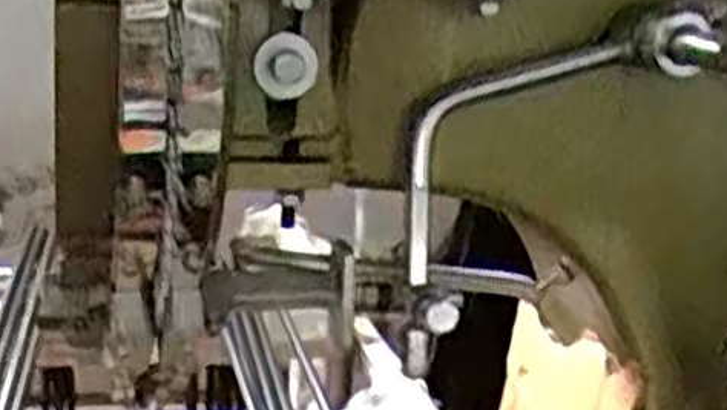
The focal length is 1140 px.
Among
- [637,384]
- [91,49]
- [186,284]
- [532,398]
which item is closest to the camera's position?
[91,49]

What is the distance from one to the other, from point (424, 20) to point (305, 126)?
76 mm

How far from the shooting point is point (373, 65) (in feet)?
1.742

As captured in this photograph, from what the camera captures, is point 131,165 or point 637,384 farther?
point 637,384

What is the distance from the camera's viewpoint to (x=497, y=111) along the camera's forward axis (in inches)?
21.35

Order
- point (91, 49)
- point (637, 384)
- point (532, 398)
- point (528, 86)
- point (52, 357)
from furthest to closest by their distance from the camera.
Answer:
1. point (52, 357)
2. point (532, 398)
3. point (637, 384)
4. point (528, 86)
5. point (91, 49)

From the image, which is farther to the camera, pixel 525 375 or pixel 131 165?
pixel 525 375

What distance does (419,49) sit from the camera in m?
0.529

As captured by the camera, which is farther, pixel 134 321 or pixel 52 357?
pixel 52 357

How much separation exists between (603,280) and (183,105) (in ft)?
0.845

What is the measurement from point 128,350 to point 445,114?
0.178m

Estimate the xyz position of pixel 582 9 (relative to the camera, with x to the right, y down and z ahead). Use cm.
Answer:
(10.3, -9.2, 54.5)

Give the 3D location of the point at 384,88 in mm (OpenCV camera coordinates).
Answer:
(10, -55, 543)

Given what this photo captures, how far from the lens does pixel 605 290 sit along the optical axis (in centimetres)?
59.8

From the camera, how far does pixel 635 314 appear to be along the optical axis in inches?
23.51

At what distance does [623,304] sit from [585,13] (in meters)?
0.151

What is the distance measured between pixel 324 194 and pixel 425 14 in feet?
0.350

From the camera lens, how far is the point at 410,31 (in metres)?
0.518

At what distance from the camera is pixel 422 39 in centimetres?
52.4

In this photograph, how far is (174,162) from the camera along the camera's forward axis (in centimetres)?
44.2

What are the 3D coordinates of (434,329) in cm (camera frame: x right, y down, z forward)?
(3.1, 5.4, 50.0)

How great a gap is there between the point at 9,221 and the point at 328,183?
7.141 ft

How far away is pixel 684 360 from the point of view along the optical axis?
619 mm
